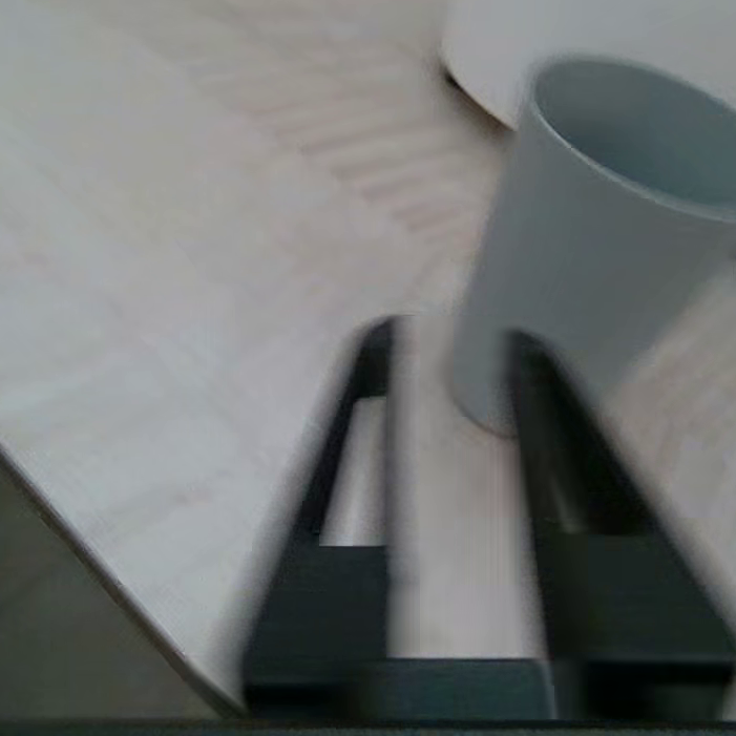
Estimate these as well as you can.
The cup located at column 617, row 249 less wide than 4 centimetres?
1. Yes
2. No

2

